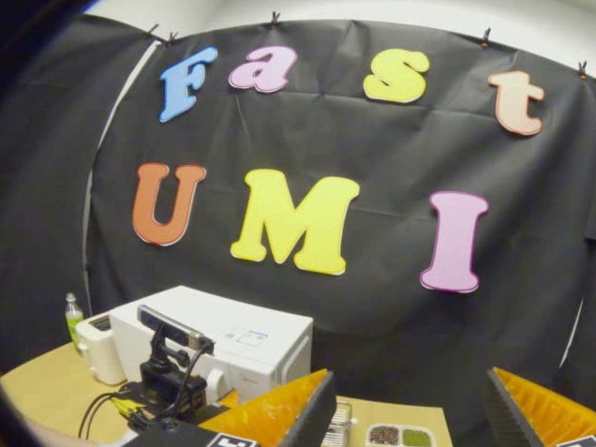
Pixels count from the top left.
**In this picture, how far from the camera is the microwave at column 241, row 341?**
21.6in, roughly.

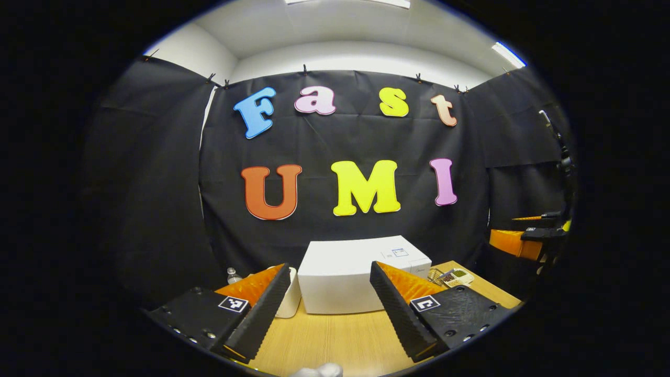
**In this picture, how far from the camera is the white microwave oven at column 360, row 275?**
15.3in, roughly.

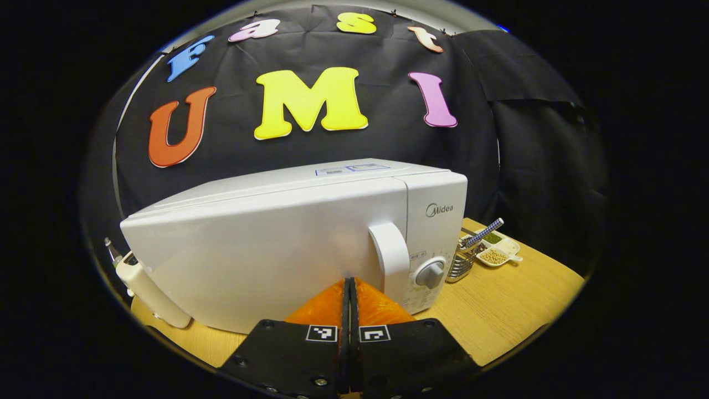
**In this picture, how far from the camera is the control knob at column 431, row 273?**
6.0in, roughly.

